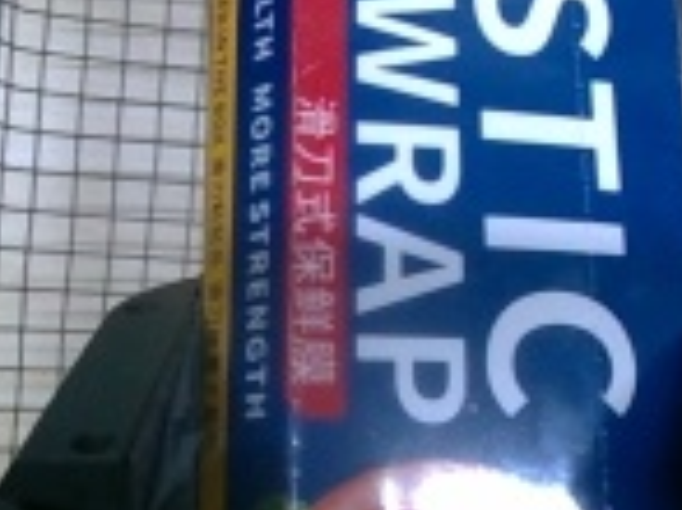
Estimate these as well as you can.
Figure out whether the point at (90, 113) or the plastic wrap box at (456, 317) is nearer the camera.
The plastic wrap box at (456, 317).

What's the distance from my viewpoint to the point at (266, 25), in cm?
Approx. 9.1 cm.

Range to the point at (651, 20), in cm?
Approx. 9.9 cm.

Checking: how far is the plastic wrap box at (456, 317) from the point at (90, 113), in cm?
Approx. 29.9 cm.

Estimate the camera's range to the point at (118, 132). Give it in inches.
Approx. 14.3 in.

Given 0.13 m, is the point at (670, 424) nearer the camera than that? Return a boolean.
True

